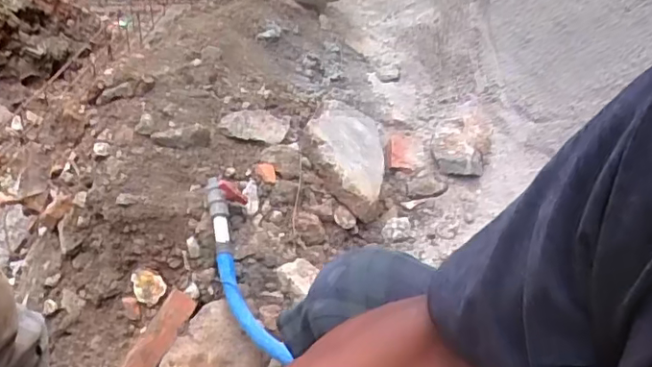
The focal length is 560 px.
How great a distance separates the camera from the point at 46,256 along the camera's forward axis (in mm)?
1047

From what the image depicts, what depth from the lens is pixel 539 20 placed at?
138.5 cm

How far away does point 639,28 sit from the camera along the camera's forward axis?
1.192m

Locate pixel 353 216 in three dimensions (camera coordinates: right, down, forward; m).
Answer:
(0.053, 0.063, 1.083)

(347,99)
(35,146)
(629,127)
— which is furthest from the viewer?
(347,99)

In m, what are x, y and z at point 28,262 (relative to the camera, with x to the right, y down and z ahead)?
(-0.566, 0.150, 1.064)

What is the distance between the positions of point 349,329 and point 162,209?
2.113 ft

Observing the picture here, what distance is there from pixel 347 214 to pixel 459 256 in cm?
70.7

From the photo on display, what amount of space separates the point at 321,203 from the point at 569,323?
81.8 centimetres

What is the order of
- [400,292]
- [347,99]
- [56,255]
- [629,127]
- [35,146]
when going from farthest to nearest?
[347,99]
[35,146]
[56,255]
[400,292]
[629,127]

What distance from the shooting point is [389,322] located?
0.385m

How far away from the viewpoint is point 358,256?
0.485m

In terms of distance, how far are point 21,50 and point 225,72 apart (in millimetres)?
1028

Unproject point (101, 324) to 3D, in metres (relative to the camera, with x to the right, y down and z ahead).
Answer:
(-0.366, 0.229, 0.919)

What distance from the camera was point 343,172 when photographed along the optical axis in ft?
3.593

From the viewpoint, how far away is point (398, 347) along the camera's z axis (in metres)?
0.371

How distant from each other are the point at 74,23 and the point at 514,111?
1.614m

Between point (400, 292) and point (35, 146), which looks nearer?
point (400, 292)

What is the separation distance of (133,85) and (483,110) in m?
0.767

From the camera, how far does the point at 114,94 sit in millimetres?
1092

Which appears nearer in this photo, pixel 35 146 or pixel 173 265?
pixel 173 265

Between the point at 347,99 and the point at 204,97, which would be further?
the point at 347,99

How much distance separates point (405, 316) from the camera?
0.385 metres
